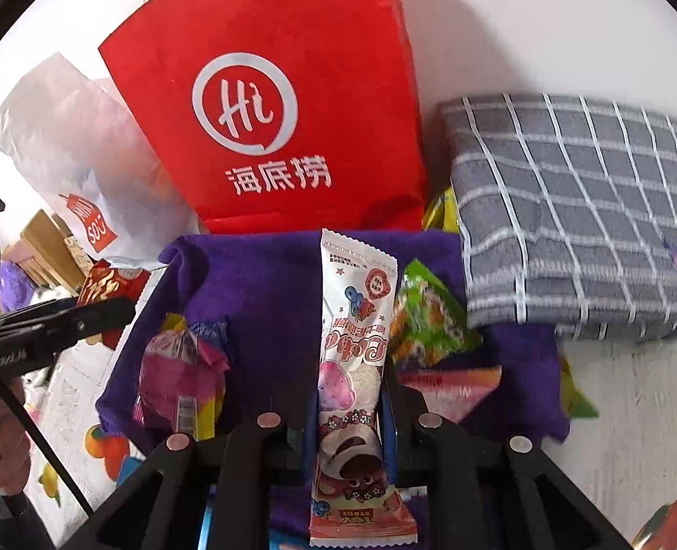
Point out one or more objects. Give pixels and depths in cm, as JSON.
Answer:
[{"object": "long white bar", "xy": [353, 346], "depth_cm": 10.4}, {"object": "pink pack", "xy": [179, 380], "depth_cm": 16.1}]

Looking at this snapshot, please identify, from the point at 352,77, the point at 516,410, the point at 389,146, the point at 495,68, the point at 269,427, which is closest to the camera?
the point at 269,427

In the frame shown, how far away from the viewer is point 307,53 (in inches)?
5.60

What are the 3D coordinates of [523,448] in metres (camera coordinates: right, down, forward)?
(0.049, 0.046, 0.058)

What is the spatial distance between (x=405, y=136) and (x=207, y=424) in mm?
230

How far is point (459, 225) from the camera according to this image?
200mm

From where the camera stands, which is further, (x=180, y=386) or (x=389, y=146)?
(x=389, y=146)

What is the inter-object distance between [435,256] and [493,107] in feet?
0.538

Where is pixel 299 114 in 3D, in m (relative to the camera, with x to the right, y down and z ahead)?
(-0.026, -0.107, 0.178)

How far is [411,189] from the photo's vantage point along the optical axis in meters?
0.215

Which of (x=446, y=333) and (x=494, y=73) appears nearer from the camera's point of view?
(x=446, y=333)

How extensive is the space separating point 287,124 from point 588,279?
22.0 centimetres

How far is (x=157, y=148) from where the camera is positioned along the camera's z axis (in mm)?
220

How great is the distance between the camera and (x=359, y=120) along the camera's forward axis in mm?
175

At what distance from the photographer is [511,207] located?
169mm

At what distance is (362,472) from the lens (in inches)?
3.32

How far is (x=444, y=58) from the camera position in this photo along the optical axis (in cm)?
21.9

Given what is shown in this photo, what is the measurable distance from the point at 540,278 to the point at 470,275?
0.150ft
